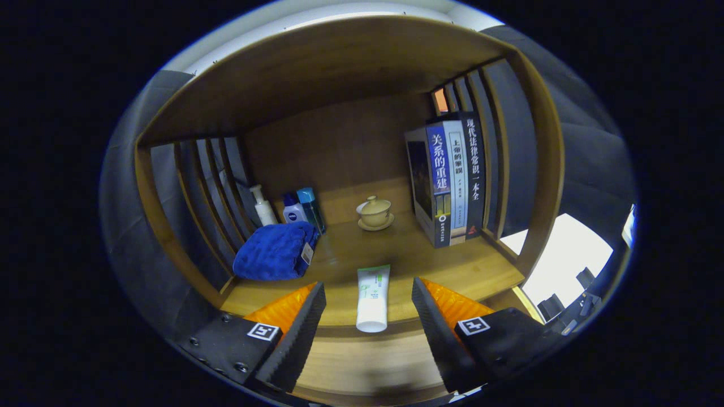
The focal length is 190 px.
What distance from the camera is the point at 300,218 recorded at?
0.509 metres

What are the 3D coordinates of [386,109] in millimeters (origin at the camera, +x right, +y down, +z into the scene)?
(56, -348, 474)

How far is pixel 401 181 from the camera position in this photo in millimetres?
563

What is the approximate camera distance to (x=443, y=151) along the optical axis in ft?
0.970

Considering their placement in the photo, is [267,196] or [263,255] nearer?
[263,255]

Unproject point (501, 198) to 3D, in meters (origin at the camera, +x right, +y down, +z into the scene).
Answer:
(0.247, -0.027, 0.277)

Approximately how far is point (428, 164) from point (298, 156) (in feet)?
1.288

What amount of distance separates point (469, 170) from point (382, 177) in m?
0.290

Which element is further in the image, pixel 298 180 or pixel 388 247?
pixel 298 180

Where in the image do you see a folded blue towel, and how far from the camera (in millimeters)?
(275, 251), 362 millimeters

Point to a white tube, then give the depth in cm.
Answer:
[373, 298], 24.8 cm

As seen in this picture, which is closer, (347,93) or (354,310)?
(354,310)

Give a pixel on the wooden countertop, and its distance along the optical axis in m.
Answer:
(452, 265), 0.313 m

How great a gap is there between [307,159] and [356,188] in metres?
0.183

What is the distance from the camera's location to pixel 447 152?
29.6cm

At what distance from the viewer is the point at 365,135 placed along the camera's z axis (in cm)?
50.6

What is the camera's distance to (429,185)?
35.0 cm

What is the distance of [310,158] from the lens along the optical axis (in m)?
0.526

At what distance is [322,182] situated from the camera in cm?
55.6

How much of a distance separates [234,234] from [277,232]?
0.128 meters
